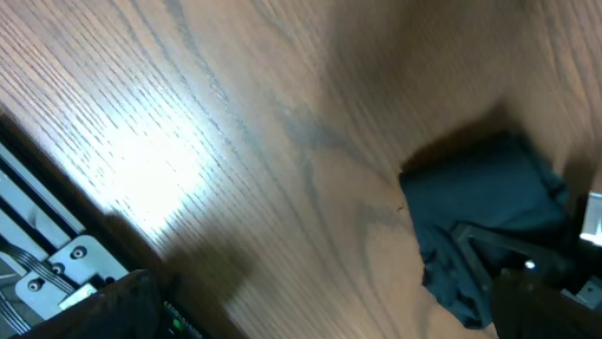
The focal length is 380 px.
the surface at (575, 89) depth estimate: 13.1 in
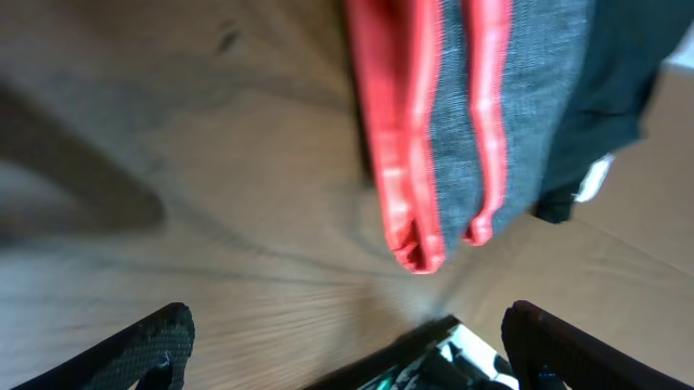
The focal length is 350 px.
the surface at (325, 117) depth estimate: 5.2 in
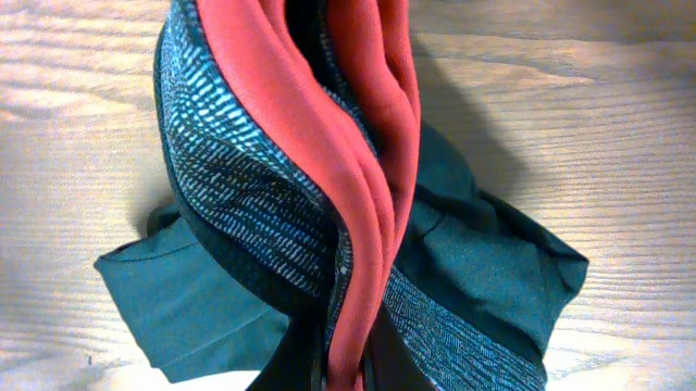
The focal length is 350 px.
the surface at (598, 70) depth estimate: 8.1 in
